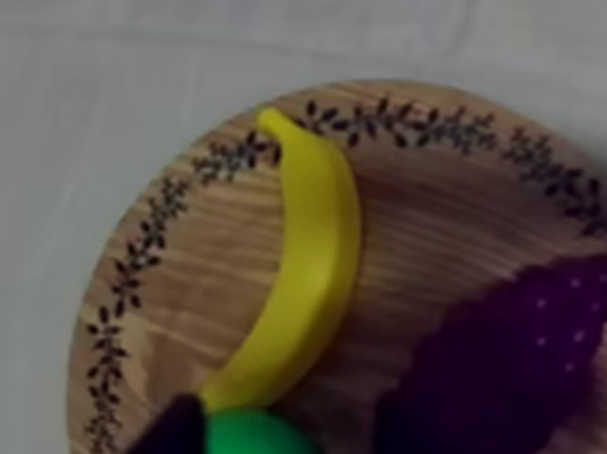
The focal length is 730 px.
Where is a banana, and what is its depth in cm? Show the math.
Position in the image: (281, 349)
Edge pixels: (263, 406), (319, 137)
Span in pixels = √((319 − 263)² + (406 − 137)²) = 275 px
Actual span ≈ 12.1 cm
Depth = focal length × actual span / span in pixels = 730 × 12.1 / 275 = 32.1 cm
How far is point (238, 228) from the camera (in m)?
0.350
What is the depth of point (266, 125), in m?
0.337
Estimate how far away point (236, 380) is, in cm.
31.3
